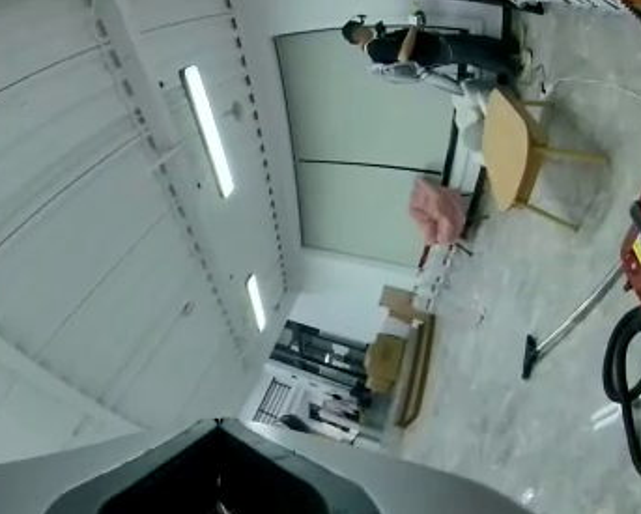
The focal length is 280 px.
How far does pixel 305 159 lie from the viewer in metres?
4.302

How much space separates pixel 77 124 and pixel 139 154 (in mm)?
581

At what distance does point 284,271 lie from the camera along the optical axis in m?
5.876

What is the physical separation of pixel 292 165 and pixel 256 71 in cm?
140.3

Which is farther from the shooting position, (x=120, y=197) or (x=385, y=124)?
(x=385, y=124)

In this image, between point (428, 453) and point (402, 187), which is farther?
point (402, 187)

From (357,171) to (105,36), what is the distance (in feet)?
11.328

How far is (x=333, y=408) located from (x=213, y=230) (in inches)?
299.17

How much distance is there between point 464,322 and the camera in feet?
10.857

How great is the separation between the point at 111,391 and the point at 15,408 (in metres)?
0.888

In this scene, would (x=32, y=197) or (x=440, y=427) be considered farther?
(x=440, y=427)

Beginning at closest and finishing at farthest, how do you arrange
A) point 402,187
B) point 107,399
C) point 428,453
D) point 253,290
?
point 107,399 → point 428,453 → point 253,290 → point 402,187

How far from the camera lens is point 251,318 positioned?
3.981 meters

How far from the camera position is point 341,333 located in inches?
272.73

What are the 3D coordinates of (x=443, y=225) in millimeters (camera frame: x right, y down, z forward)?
(1487, -387, 3558)

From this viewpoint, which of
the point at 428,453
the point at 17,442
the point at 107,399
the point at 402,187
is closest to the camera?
the point at 17,442

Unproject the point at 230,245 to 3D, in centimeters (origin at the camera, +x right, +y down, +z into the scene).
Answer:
(-113.9, -16.0, 356.1)

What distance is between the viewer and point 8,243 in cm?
95.9

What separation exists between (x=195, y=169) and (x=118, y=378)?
2122 millimetres

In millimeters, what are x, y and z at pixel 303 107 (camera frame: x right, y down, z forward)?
(-131, -2019, 3749)

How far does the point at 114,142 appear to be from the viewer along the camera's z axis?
5.363 feet

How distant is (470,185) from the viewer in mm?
3664

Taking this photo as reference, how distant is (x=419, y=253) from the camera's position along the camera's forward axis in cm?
484.0
